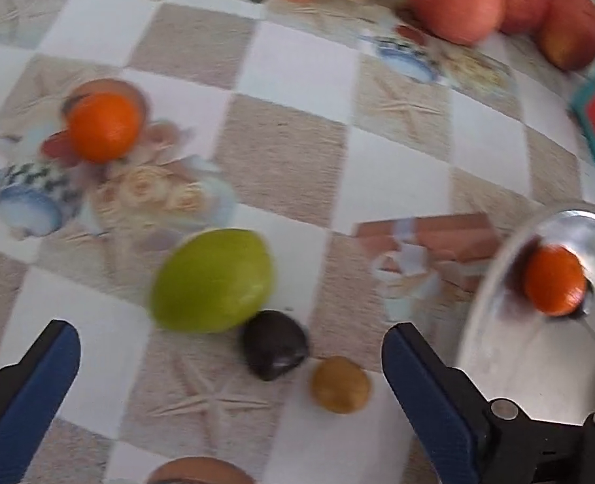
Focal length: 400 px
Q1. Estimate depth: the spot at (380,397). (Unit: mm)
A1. approximately 179 mm

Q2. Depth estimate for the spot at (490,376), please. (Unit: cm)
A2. approximately 19.4 cm

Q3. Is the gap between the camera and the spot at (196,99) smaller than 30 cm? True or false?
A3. true

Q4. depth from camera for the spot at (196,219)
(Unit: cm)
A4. approximately 18.5 cm

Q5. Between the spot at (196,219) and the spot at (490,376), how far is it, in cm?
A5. approximately 17.6 cm

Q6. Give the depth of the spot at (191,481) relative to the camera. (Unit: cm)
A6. approximately 14.9 cm

